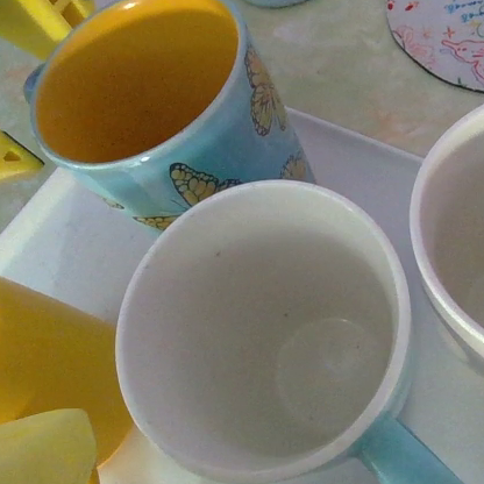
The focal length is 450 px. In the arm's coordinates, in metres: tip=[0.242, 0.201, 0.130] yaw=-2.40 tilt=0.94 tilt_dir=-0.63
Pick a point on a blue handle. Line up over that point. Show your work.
Blue handle: pixel (425, 471)
Going straight down, the gripper lands at: (331, 431)
Error right in the image ≈ 0.019 m
Error up in the image ≈ -0.008 m
Image right, in the arm's axes = (cos(yaw), sin(yaw)) = (cos(-2.40), sin(-2.40)) = (-0.737, -0.675)
Image up, in the arm's axes = (-sin(yaw), cos(yaw)) = (0.675, -0.737)
Move = error right * image right + error up * image up = 0.019 * (-0.737, -0.675) + (-0.008) * (0.675, -0.737) = (-0.019, -0.007) m
New position = tip + move = (0.242, 0.201) + (-0.019, -0.007) = (0.223, 0.194) m
Distance to move = sqrt((-0.019)^2 + (-0.007)^2) = 0.02025 m
Lined up before the move (within 0.02 m)? 0.02025 >= 0.02, so no
